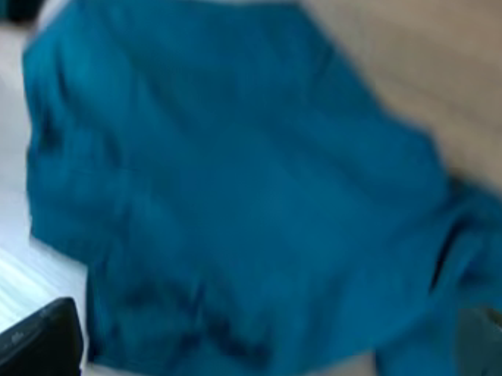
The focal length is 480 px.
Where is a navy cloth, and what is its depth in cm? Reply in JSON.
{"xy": [279, 237], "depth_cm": 34.6}
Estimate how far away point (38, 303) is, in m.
0.407
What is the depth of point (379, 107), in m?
0.364
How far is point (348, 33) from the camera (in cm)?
40.6
